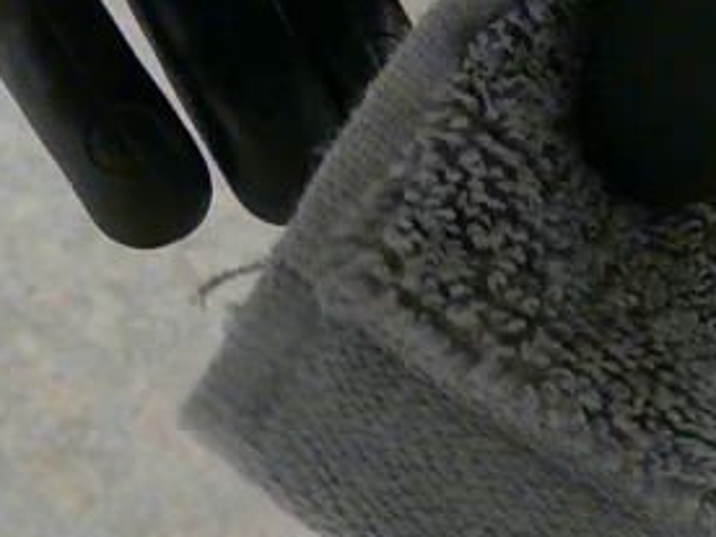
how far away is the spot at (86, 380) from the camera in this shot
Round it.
Roughly 25 in.
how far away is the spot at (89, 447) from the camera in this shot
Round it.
Roughly 25 in.
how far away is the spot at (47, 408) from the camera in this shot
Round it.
Roughly 25 in.
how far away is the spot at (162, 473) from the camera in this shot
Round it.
Roughly 26 in.
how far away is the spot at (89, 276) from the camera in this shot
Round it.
Roughly 24 in.
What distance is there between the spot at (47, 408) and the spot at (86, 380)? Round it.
Roughly 1 in.
